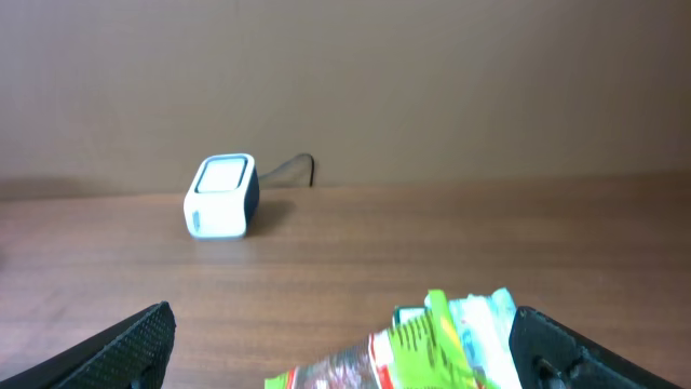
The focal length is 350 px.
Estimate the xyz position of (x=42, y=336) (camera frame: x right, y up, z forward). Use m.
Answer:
(-0.310, -0.148, 0.359)

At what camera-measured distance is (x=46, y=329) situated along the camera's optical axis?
0.368 meters

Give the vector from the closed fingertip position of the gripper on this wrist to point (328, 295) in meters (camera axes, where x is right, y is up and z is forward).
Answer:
(-0.014, -0.075, 0.283)

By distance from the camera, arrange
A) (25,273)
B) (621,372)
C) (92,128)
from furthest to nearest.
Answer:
(92,128) > (25,273) > (621,372)

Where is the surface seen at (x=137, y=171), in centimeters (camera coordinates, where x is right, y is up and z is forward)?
(-40.0, 4.3, 68.0)

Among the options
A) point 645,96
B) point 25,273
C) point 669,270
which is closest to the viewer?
point 669,270

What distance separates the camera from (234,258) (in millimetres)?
456

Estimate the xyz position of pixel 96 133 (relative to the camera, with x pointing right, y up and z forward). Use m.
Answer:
(-0.460, 0.112, 0.650)

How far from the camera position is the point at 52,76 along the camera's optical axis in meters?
0.607

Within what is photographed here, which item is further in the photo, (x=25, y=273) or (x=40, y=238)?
(x=40, y=238)

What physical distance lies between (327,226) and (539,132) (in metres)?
0.379

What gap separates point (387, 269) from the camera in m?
0.409

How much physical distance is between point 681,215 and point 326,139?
1.681 feet

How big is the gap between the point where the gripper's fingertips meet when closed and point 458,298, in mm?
296

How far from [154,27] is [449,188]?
54.3cm

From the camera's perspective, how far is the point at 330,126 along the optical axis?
600 mm

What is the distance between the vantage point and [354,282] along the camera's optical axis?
394 millimetres

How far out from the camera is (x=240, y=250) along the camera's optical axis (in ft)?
1.553

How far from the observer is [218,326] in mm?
351

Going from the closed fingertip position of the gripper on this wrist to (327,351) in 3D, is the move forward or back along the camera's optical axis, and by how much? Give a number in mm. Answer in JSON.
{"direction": "forward", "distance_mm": 217}

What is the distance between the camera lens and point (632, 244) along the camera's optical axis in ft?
1.341

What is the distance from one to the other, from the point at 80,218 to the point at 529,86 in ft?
2.569

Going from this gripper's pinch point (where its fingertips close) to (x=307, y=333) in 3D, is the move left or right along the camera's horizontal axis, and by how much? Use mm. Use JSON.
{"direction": "left", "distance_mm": 33}

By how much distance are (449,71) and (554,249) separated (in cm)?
29.7

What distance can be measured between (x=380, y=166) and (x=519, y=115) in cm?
24.0

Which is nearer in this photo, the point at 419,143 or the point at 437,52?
the point at 437,52

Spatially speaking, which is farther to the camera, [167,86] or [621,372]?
[167,86]
